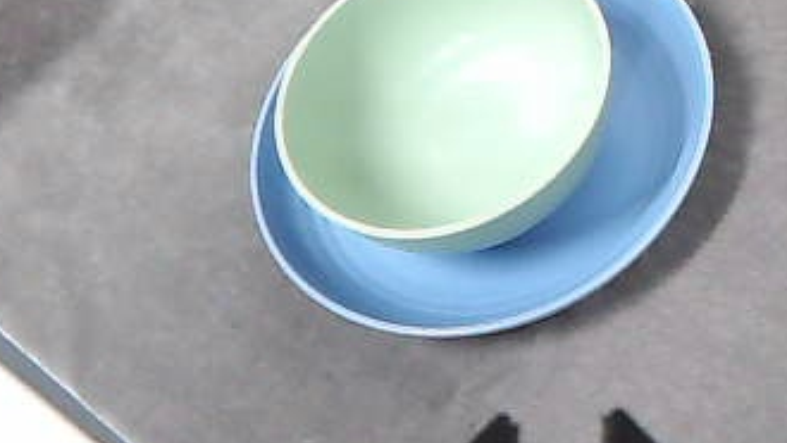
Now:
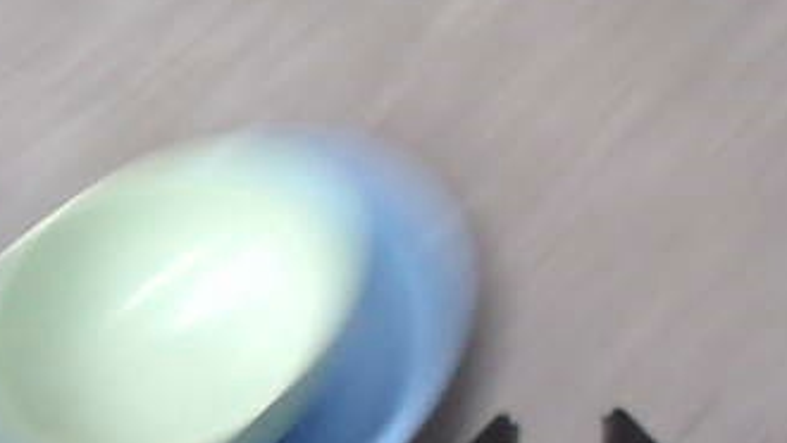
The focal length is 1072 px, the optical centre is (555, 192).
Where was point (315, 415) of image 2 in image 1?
[593, 182]
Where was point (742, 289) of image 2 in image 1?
out of view
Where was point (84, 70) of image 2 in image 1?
out of view
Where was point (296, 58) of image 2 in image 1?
out of view
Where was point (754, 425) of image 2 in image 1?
out of view
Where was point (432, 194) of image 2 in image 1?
out of view
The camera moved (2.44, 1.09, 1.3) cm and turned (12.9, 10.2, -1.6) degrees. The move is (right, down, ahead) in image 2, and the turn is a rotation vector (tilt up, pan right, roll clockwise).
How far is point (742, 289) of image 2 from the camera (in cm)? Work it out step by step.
In image 1: out of view, so can't triangulate
Estimated depth ~ 44.1 cm
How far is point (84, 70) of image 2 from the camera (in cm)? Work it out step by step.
In image 1: out of view, so can't triangulate
Estimated depth ~ 56.3 cm
